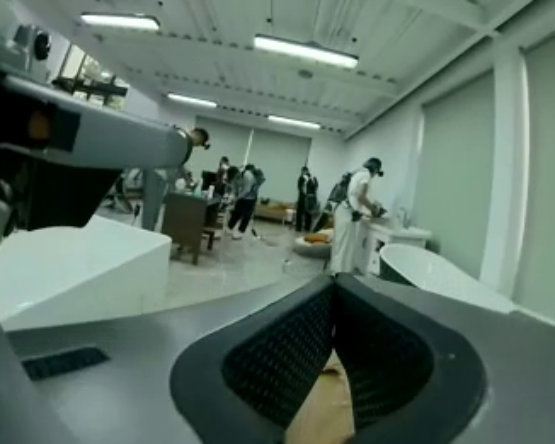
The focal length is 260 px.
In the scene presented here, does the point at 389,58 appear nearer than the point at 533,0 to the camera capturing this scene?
No

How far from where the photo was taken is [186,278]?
2550mm

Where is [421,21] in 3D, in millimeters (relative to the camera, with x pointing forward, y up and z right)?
(1720, 1904, 1352)

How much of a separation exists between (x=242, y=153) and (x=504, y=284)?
4497 mm

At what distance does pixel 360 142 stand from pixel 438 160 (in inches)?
77.40

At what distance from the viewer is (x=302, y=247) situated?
13.621 ft

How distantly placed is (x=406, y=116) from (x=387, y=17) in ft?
5.77

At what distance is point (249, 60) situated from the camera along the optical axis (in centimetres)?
345.6

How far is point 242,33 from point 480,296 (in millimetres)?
3745

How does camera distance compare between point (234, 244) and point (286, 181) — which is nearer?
point (234, 244)

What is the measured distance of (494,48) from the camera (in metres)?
1.39

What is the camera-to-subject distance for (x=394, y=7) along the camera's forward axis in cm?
165.9

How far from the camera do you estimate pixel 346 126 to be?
173.62 inches

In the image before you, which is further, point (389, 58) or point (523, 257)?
point (389, 58)

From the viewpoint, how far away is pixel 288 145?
4.75 meters

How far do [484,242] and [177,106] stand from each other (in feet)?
18.34

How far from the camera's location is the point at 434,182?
2.62 metres

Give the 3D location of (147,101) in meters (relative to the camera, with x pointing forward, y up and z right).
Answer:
(5.014, 2.406, -2.906)

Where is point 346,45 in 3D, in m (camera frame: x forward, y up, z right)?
(2.540, 2.122, 0.778)

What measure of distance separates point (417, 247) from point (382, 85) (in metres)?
2.38

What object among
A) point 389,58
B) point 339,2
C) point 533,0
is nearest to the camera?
point 533,0

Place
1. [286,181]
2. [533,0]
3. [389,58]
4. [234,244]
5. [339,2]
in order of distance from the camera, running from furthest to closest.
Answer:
[286,181], [234,244], [389,58], [339,2], [533,0]

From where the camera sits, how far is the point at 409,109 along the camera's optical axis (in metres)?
3.16
